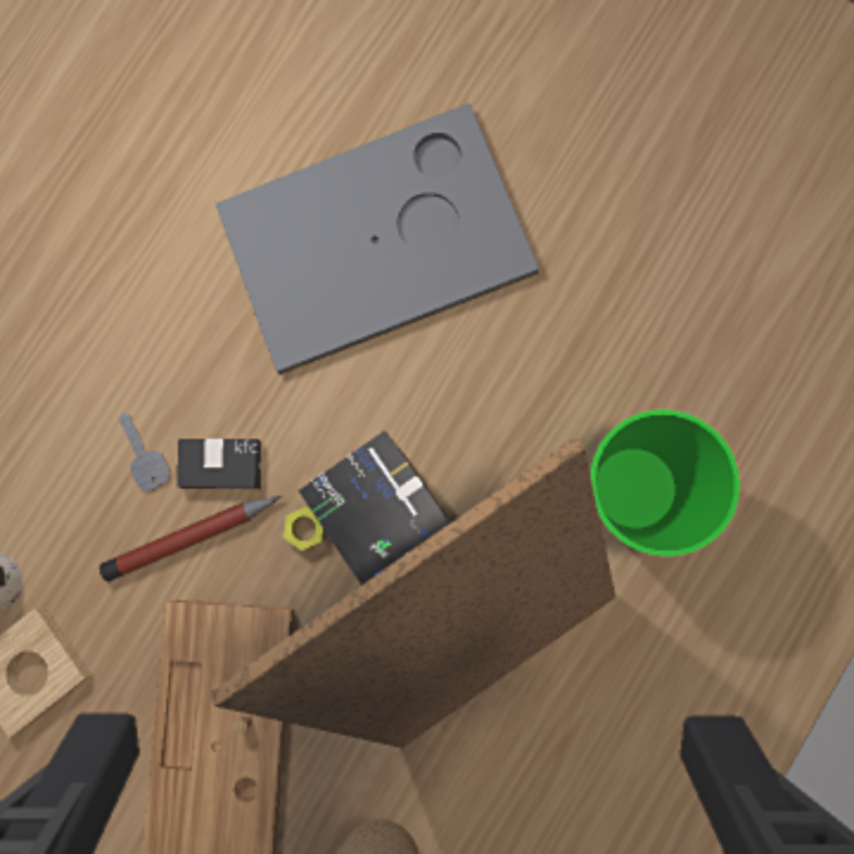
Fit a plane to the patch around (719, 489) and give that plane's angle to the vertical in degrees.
9

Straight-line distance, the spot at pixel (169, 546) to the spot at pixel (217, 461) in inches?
2.6

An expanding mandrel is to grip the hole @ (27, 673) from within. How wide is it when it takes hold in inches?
1.2

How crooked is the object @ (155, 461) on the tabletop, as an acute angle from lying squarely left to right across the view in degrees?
62

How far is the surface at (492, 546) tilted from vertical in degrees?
21

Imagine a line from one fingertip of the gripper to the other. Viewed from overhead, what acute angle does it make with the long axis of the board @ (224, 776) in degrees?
87

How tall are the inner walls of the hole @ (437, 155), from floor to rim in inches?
0.4

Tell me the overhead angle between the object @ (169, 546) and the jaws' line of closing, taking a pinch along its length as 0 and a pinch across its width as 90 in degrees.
23

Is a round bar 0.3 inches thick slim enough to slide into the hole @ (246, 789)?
yes

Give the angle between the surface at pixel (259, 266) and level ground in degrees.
0

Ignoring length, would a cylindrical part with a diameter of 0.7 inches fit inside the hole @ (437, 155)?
yes

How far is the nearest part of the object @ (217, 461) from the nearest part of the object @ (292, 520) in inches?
1.1

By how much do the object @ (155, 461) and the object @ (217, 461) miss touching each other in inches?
0.4

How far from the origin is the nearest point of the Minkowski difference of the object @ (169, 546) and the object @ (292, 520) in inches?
0.5

